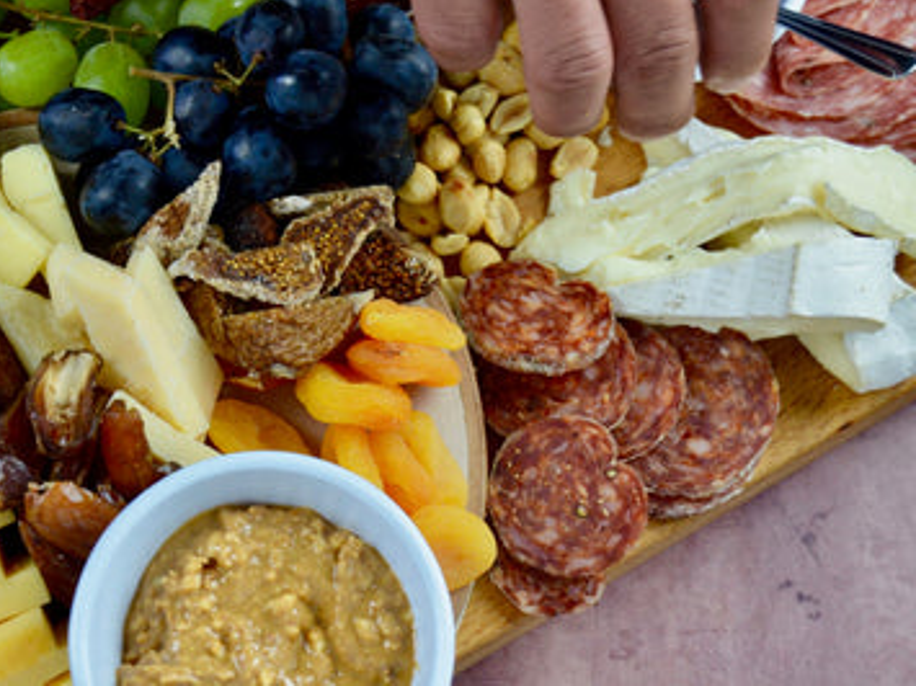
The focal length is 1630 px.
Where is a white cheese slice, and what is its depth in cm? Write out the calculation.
Pixel: (765, 287)
Edges: (592, 279), (888, 282)
Apparent size = sqrt((888 - 592)**2 + (282 - 279)**2) = 296 px
Actual size ~ 8.3 cm
Distance = focal length * actual size / apparent size = 1630 * 8.3 / 296 = 45.7 cm
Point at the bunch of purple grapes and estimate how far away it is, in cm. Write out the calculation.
Pixel: (256, 109)
Edges: (55, 156), (432, 58)
Apparent size = sqrt((432 - 55)**2 + (156 - 58)**2) = 390 px
Actual size ~ 10.4 cm
Distance = focal length * actual size / apparent size = 1630 * 10.4 / 390 = 43.5 cm
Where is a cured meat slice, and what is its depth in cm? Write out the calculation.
Pixel: (716, 416)
Edges: (687, 496), (741, 333)
Apparent size = sqrt((741 - 687)**2 + (496 - 333)**2) = 172 px
Actual size ~ 5.0 cm
Distance = focal length * actual size / apparent size = 1630 * 5.0 / 172 = 47.4 cm
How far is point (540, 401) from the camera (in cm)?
46.6
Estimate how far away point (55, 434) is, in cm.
40.8
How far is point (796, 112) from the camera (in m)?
0.492
